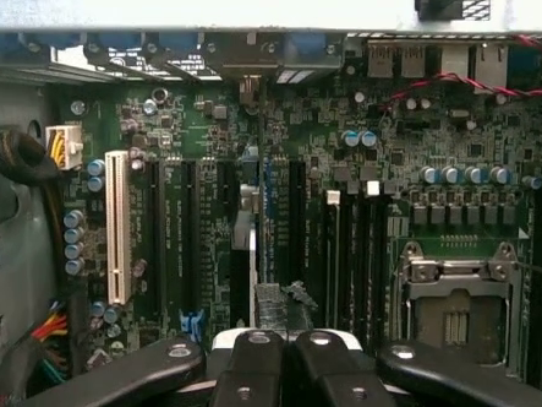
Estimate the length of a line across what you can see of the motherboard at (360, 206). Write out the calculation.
True span ≈ 27.5 cm
Opposite edges: (65, 199), (536, 211)
Apparent span = √((536 - 65)² + (211 - 199)²) = 471 px
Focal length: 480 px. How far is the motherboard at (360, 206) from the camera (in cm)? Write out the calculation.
Distance from the camera = focal length × true span / apparent span = 480 × 27.5 / 471 = 28.0 cm
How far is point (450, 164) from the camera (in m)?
0.28
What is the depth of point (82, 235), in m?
0.28
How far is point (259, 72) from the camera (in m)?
0.19
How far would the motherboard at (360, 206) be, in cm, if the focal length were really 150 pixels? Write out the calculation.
Distance from the camera = focal length × true span / apparent span = 150 × 27.5 / 471 = 8.8 cm
